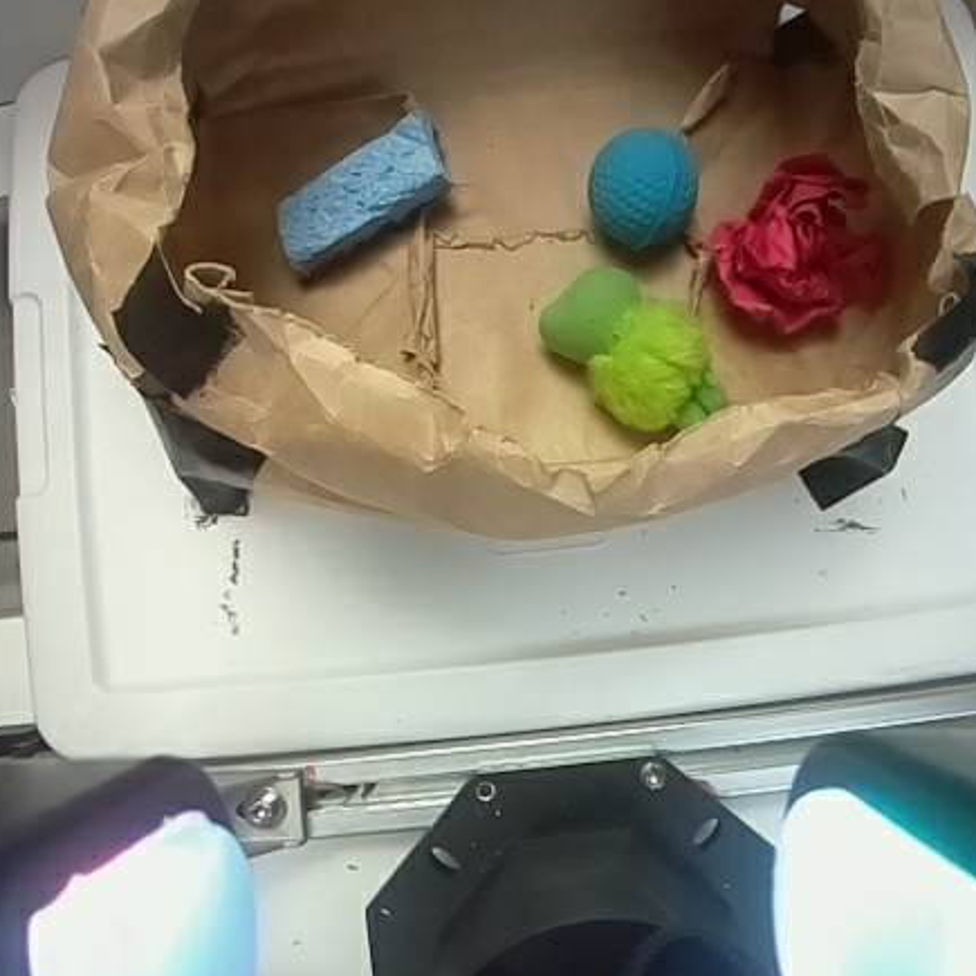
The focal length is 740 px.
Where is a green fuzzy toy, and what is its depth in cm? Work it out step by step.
Location: (645, 353)
Edge pixels: (595, 394), (682, 313)
Span in pixels = √((682 - 595)² + (394 - 313)²) = 119 px
Actual span ≈ 4.1 cm
Depth = focal length × actual span / span in pixels = 740 × 4.1 / 119 = 25.5 cm
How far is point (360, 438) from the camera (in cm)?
16.4
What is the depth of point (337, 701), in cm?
27.5
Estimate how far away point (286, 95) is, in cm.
28.1
